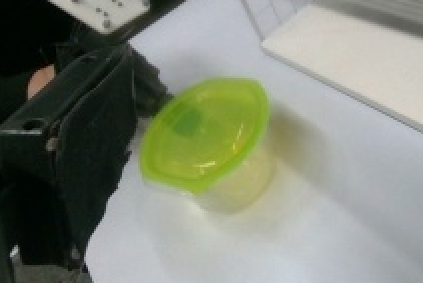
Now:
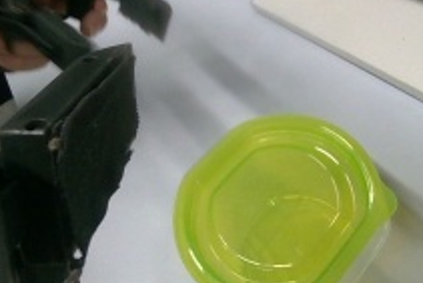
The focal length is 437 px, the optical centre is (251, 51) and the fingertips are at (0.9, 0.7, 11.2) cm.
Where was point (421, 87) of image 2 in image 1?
out of view
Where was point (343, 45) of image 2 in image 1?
[348, 82]
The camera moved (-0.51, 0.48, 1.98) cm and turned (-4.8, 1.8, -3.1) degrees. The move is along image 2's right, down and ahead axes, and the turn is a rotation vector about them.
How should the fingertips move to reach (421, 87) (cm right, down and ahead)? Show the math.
In image 1: out of view, so can't triangulate
Estimated depth ≈ 30.0 cm
Right of the camera = (x − centre x) × depth / focal length = (421 − 251) × 30.0 / 437 = 11.7 cm
Down from the camera = (y − centre y) × depth / focal length = (87 − 51) × 30.0 / 437 = 2.5 cm
From the fingertips = (right, down, depth) − fingertips = (11.7, 2.5, 30.0) − (0.9, 0.7, 11.2) = (10.8, 1.8, 18.8) cm
Between the fingers? no
